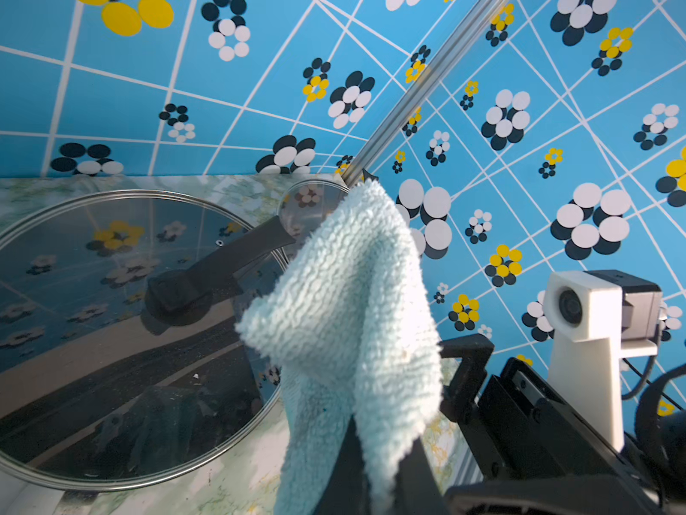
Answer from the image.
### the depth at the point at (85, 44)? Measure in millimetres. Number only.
338

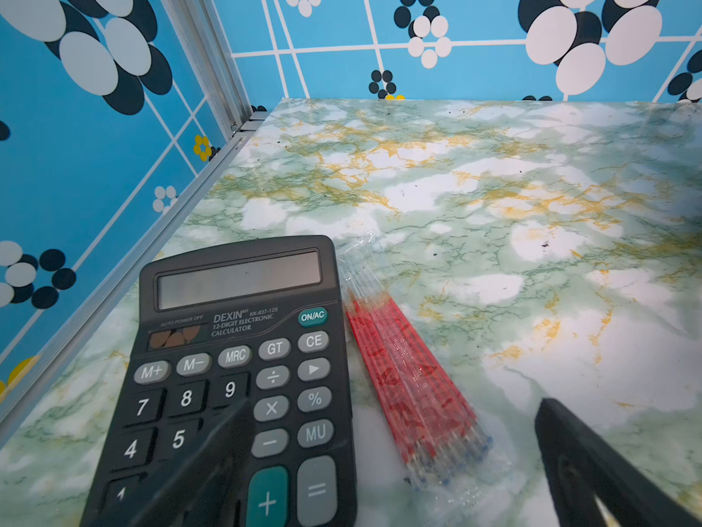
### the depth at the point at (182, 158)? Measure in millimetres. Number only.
386

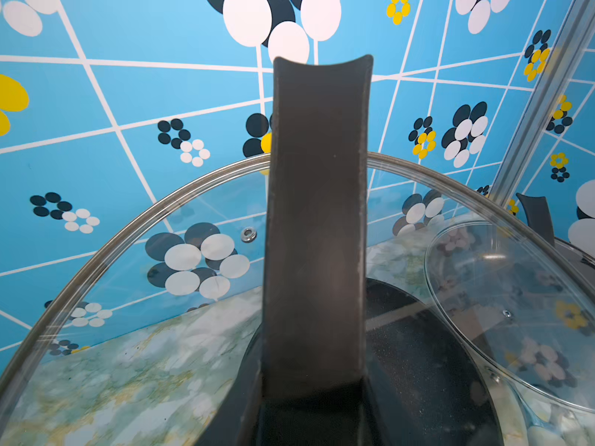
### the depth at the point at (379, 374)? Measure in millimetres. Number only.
77

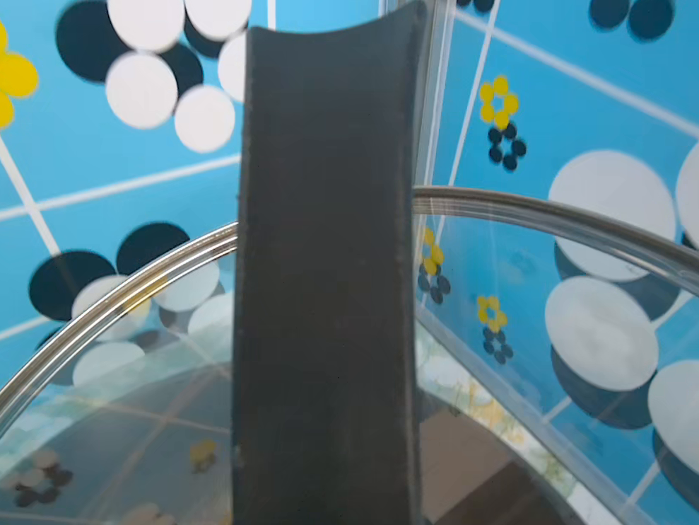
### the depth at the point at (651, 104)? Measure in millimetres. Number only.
279

